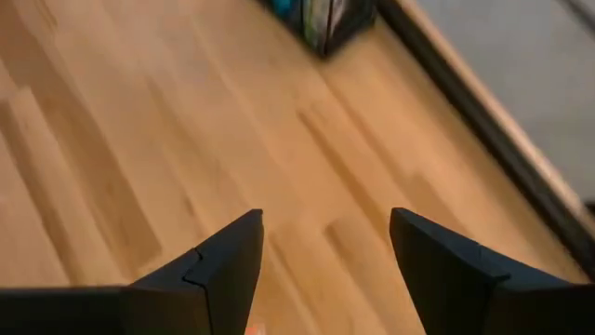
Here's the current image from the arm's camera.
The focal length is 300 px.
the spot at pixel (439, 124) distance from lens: 31.1 cm
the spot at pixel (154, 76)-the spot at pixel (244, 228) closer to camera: the spot at pixel (244, 228)
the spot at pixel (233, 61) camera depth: 32.7 cm
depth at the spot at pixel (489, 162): 30.2 cm
